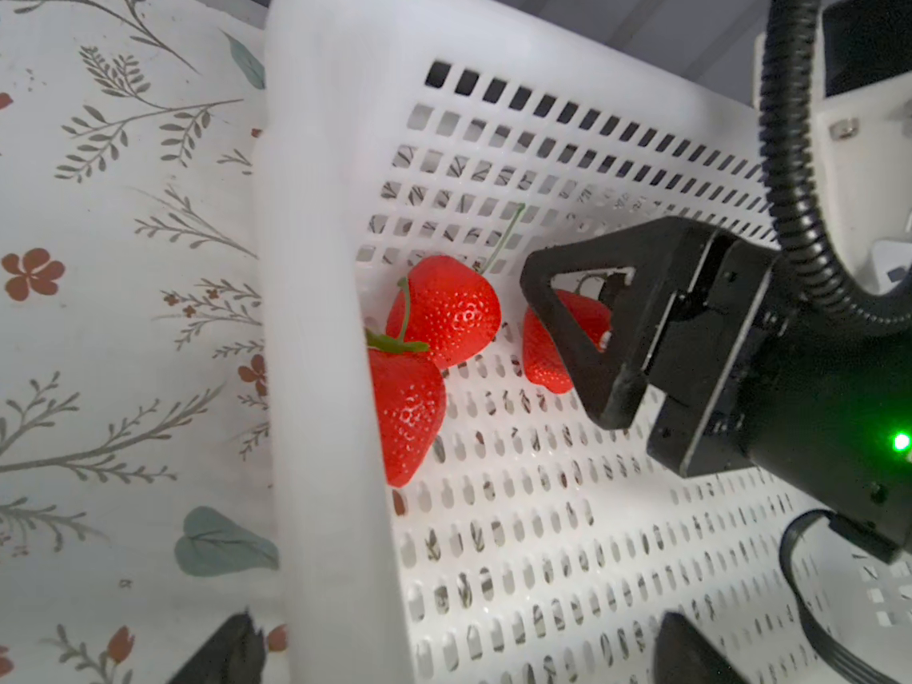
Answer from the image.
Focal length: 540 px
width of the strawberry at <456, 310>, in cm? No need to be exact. 4 cm.
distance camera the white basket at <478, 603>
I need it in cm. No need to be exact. 19 cm.
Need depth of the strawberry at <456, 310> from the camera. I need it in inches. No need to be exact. 7 in.
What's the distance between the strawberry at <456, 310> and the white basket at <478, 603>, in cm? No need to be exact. 10 cm.
